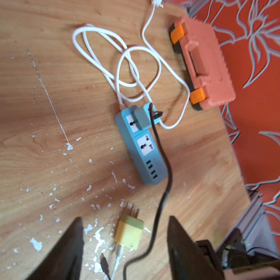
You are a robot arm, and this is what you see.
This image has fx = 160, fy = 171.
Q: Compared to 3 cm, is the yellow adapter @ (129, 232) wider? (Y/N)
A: Y
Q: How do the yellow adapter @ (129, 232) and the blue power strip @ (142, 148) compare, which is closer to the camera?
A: the yellow adapter
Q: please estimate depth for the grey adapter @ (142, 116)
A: 29.4 cm
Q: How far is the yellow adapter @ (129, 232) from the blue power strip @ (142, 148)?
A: 14.6 cm
